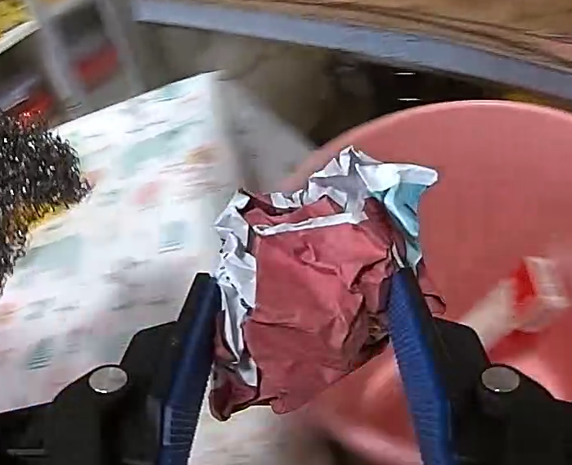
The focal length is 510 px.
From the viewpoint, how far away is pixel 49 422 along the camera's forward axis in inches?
2.78

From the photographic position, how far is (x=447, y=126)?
11.64 inches

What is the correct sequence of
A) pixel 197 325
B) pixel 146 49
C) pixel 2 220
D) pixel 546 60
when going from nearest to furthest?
1. pixel 197 325
2. pixel 2 220
3. pixel 546 60
4. pixel 146 49

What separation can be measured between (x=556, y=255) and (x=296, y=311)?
10.30 inches

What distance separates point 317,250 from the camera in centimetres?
12.4

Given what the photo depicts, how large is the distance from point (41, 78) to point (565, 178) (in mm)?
1162

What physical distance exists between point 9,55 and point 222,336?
4.371ft

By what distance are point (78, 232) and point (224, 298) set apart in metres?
0.231

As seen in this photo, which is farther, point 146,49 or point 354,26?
point 146,49

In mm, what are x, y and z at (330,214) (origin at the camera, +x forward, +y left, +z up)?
(129, -11, 4)

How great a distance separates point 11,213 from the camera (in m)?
0.142

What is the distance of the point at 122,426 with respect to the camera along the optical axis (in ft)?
0.249

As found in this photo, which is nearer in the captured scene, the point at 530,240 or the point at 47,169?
the point at 47,169

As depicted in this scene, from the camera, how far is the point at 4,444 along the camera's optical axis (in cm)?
7.0

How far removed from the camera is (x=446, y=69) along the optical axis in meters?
0.359

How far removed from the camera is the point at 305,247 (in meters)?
0.125

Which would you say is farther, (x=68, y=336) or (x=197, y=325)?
(x=68, y=336)

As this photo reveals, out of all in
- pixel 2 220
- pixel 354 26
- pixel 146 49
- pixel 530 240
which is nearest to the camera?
pixel 2 220

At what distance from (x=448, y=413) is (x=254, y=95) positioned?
59.8cm

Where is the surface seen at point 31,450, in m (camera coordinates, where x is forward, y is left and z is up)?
(0.070, 0.041, -0.037)

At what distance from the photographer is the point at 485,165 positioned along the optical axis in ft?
0.991

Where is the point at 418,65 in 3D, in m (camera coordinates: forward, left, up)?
(0.376, -0.106, 0.132)

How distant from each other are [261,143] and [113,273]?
0.621ft
